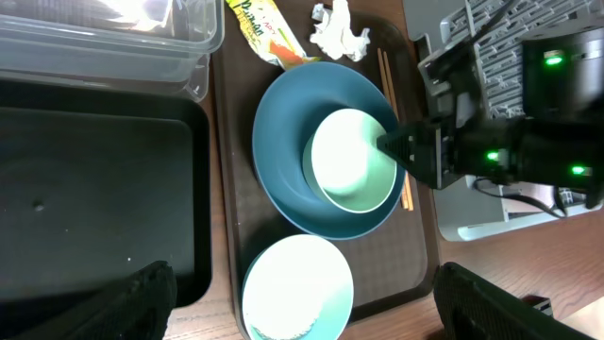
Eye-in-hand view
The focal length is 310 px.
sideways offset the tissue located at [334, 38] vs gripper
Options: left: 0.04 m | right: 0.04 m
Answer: right: 0.04 m
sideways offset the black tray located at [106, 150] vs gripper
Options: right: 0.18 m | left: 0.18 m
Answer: left: 0.18 m
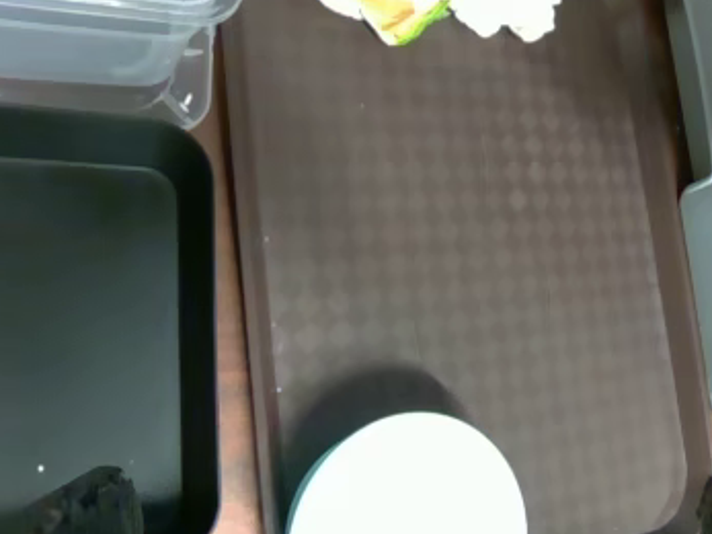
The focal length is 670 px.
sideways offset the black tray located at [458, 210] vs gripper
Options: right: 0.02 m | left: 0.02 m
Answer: right: 0.02 m
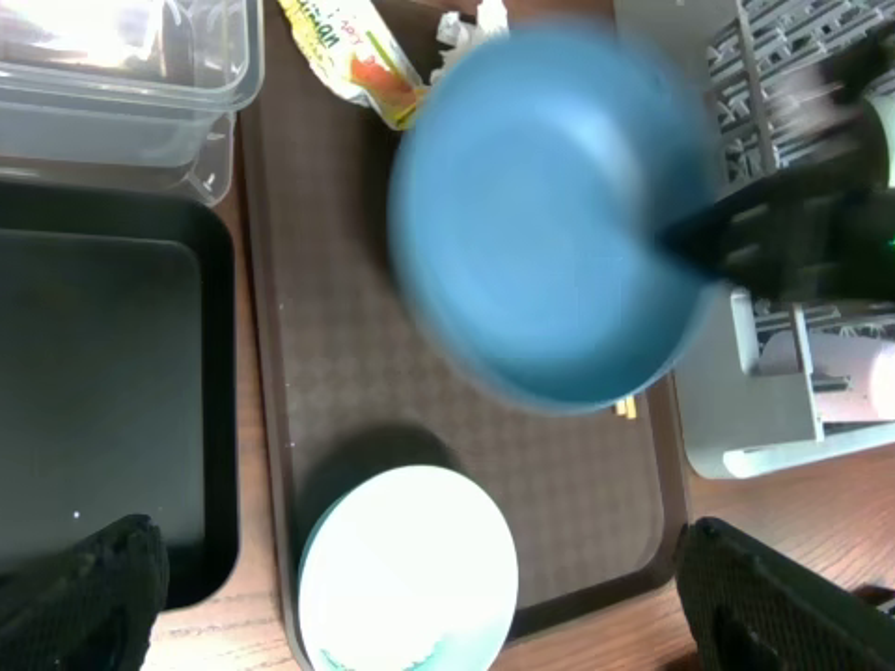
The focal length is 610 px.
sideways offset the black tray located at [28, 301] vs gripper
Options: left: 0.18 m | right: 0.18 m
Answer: left: 0.18 m
